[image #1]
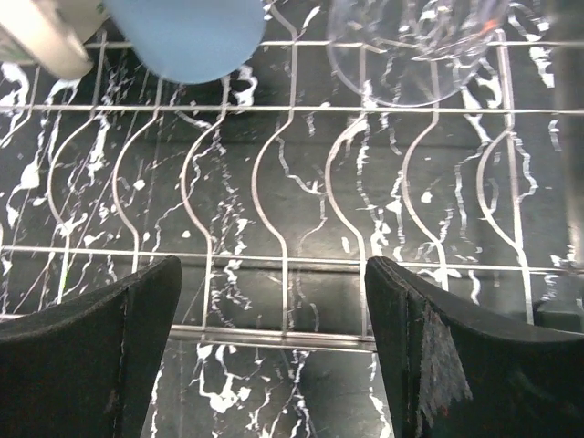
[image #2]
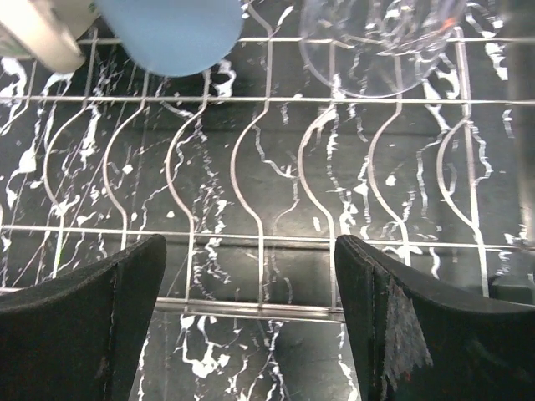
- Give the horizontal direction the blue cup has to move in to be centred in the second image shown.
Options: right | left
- right
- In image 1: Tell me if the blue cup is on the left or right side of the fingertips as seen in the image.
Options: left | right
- left
